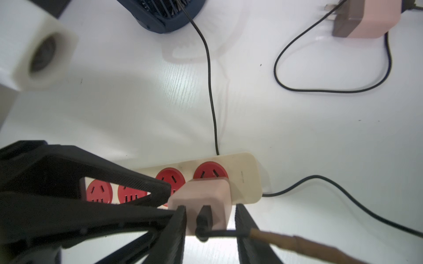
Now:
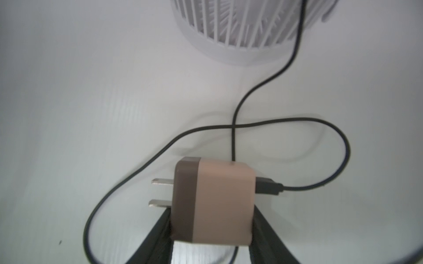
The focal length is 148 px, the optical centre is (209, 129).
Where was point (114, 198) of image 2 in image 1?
[295, 49]
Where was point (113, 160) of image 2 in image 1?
[295, 29]
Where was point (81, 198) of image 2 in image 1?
[274, 47]
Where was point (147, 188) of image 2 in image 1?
[317, 46]
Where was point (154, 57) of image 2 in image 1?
out of view
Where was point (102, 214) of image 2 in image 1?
[286, 57]
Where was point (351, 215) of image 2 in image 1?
out of view
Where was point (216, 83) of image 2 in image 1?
out of view
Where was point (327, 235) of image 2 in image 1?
out of view
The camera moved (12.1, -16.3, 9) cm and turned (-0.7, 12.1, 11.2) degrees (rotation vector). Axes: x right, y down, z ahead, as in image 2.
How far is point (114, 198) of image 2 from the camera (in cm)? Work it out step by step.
In image 1: (295, 49)
Lens distortion: small, but non-square pixels can throw off triangulation
Estimated depth ~ 11.5 cm
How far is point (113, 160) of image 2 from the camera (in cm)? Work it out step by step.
In image 1: (295, 29)
Lens distortion: small, but non-square pixels can throw off triangulation
Estimated depth ~ 11.8 cm
